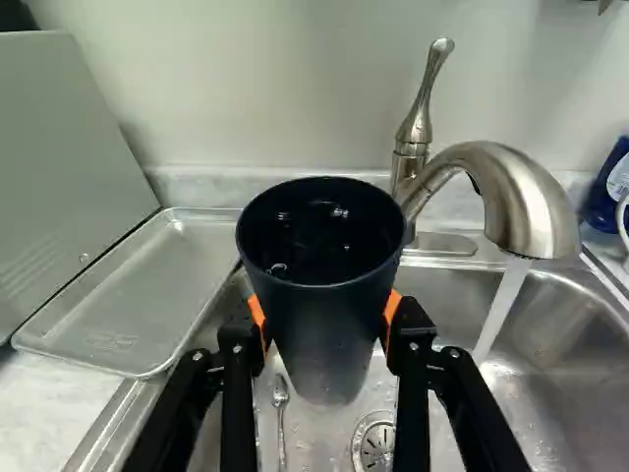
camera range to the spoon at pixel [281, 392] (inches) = 17
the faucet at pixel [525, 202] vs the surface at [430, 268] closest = faucet at pixel [525, 202]
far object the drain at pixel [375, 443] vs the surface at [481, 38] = drain at pixel [375, 443]
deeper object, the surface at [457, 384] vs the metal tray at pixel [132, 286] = metal tray at pixel [132, 286]
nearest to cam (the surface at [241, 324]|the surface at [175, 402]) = surface at [175, 402]
